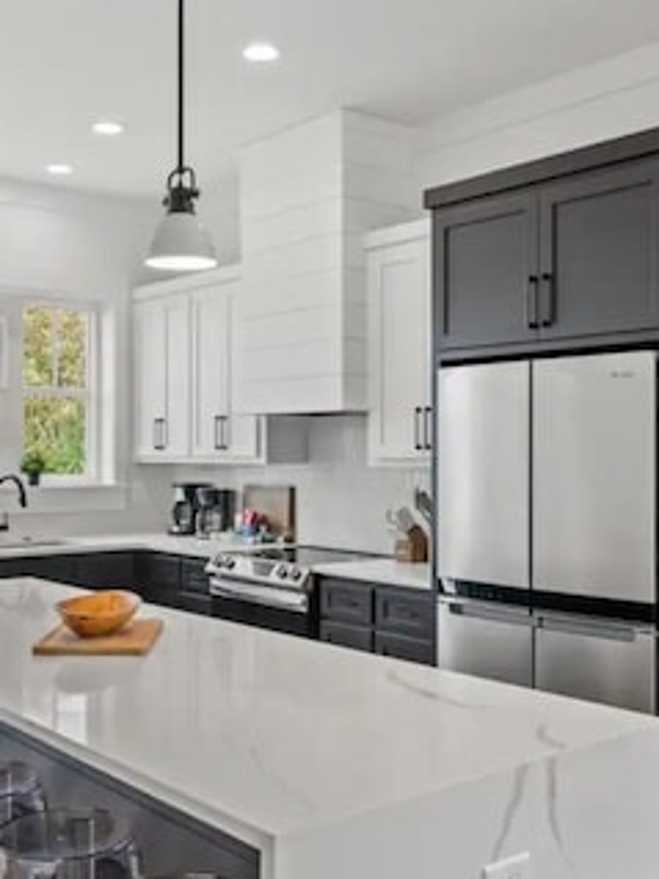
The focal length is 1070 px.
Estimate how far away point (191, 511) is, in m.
6.29
